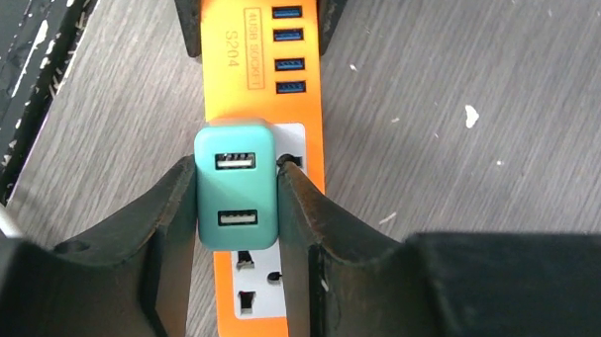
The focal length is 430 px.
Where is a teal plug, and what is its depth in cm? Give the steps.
Position in the image: (233, 146)
Edges: (233, 123), (239, 250)
Apparent size = √((239 - 233)² + (250 - 123)²) = 127 px
True size ≈ 4.0 cm
Distance from the camera = focal length · true size / apparent size = 430 · 4.0 / 127 = 13.5 cm
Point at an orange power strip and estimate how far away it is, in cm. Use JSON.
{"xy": [259, 9], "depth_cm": 17.5}
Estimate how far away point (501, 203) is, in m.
0.21
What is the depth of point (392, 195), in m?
0.21
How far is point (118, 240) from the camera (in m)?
0.08
